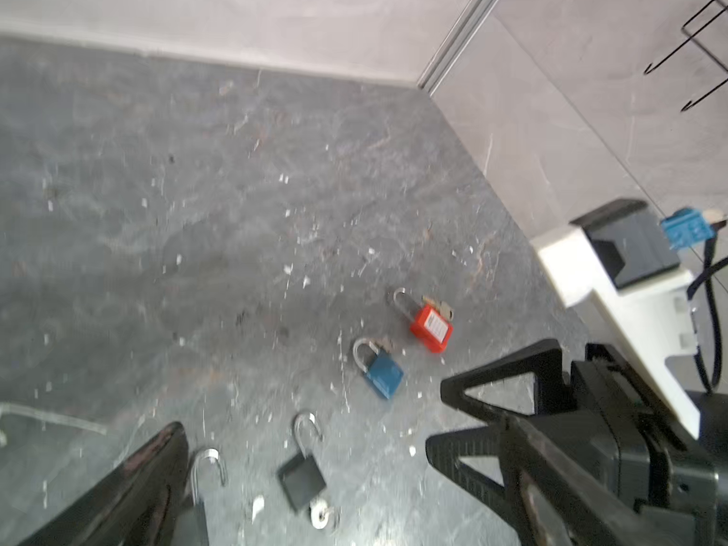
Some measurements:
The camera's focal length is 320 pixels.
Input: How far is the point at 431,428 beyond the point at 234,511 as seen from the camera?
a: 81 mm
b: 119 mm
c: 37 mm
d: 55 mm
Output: b
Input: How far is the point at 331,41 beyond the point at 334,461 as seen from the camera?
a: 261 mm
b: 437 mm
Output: a
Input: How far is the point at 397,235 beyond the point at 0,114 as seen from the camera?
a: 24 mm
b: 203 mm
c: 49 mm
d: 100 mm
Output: b
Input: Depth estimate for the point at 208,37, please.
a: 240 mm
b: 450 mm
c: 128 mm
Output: b
